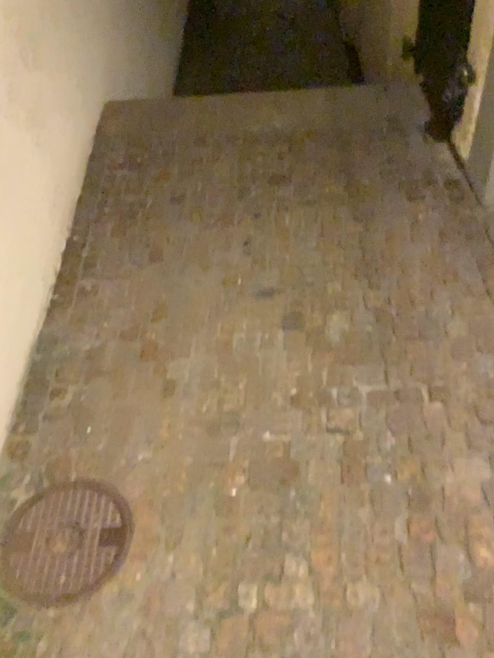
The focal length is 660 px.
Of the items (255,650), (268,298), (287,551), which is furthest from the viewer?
(268,298)

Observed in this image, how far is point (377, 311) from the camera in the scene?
1.81 metres

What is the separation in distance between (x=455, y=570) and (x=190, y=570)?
0.54m

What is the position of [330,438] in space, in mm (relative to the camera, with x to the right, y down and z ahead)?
(198, 260, 1549)

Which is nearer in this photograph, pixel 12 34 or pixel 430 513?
pixel 430 513

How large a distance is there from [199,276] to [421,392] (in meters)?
0.75

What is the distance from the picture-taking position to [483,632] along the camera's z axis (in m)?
1.23

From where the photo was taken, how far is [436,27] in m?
2.39

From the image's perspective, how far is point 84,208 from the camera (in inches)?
89.2

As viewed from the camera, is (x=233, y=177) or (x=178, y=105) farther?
(x=178, y=105)

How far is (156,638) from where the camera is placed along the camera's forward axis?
1.29 metres

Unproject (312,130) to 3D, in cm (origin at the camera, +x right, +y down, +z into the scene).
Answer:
(25, -76, 251)

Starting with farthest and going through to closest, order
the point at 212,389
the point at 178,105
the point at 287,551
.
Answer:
the point at 178,105 → the point at 212,389 → the point at 287,551

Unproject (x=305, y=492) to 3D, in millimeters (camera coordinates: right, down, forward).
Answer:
(131, 363, 1464)

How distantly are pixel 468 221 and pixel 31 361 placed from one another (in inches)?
53.8

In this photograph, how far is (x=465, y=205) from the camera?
2.09m

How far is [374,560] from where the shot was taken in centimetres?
134

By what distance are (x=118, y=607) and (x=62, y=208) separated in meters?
1.29

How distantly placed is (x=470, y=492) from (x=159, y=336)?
90 centimetres

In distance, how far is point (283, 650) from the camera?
4.07 ft

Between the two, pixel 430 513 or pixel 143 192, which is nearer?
pixel 430 513

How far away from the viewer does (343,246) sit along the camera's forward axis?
2.01 metres

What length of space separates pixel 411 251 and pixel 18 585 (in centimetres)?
137
